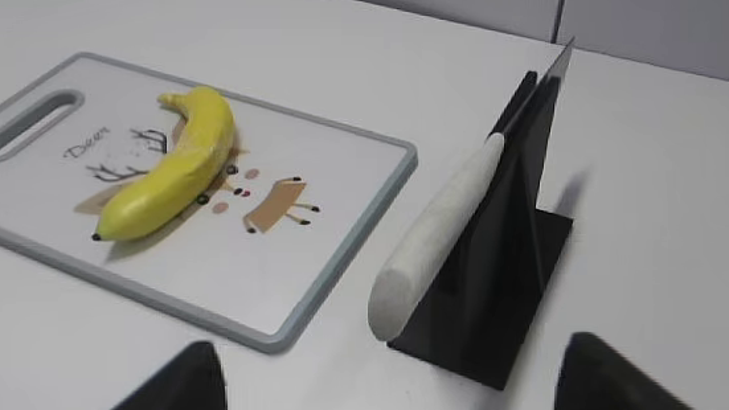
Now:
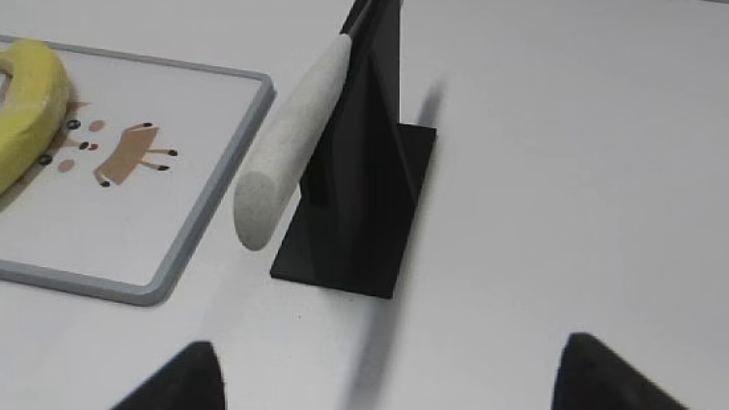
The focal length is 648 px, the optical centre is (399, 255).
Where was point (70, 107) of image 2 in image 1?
[232, 154]
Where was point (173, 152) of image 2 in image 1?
[316, 209]
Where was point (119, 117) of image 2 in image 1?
[273, 168]
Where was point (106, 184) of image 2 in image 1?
[252, 231]
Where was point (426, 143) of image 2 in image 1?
[561, 233]
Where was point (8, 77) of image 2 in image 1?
[183, 119]
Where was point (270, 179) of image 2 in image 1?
[409, 279]
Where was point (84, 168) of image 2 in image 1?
[235, 213]
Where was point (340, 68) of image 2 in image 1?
[490, 167]
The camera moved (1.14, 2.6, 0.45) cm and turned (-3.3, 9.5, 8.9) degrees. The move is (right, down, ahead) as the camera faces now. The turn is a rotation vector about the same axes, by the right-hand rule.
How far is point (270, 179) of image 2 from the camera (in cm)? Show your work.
In image 1: (409, 279)
Lens distortion: small
With the camera's turn undone = (409, 279) rotated by (3.3, -9.5, -8.9) degrees = (302, 248)
Parallax in y = 248 - 179 = 69 px
Pixels from centre = 248 - 255 = -7 px
Depth = (focal length · move down - pixels from centre · move ahead) / parallax = (648 · 2.6 - (-7) · 0.45) / 69 = (1684.8 - (-3.15)) / 69 = 1687.95 / 69 = 24.5 cm
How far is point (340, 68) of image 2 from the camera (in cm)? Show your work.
In image 1: (490, 167)
Lens distortion: small
With the camera's turn undone = (490, 167) rotated by (3.3, -9.5, -8.9) degrees = (365, 125)
Parallax in y = 125 - 68 = 57 px
Pixels from centre = 125 - 255 = -130 px
Depth = (focal length · move down - pixels from centre · move ahead) / parallax = (648 · 2.6 - (-130) · 0.45) / 57 = (1684.8 - (-58.5)) / 57 = 1743.3 / 57 = 30.6 cm
